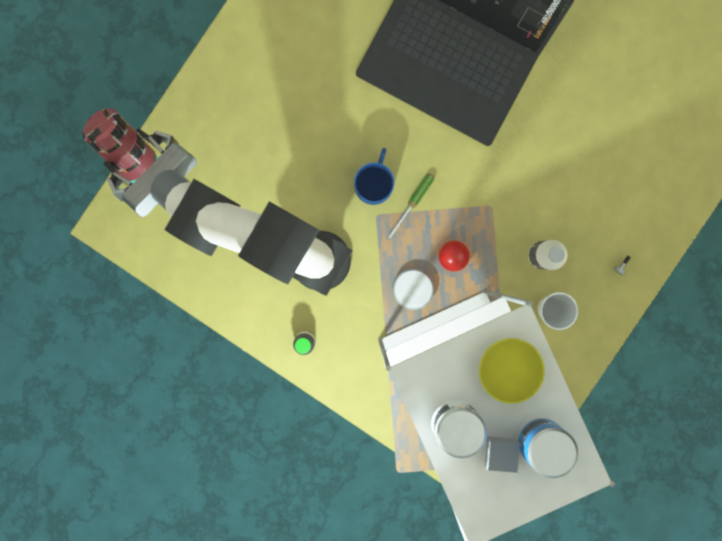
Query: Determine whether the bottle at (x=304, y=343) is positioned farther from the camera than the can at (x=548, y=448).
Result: Yes
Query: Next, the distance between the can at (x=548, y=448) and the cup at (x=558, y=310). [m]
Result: 0.78m
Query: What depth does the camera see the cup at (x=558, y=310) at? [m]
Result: 2.47m
